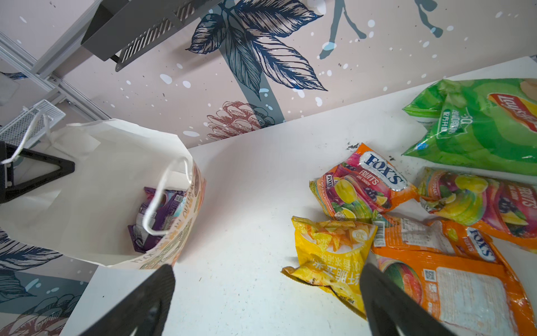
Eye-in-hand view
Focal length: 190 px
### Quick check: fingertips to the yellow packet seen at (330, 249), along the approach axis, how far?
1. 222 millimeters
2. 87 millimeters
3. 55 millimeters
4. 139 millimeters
4

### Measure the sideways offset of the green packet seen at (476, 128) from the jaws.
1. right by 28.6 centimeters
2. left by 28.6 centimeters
1

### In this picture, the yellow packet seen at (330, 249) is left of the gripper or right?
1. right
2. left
1

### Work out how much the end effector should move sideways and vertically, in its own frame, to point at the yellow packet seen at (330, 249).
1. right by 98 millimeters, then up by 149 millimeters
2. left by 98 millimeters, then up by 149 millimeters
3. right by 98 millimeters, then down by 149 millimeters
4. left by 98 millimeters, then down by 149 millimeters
3

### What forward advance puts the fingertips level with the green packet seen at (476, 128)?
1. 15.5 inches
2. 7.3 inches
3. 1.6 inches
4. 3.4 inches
2

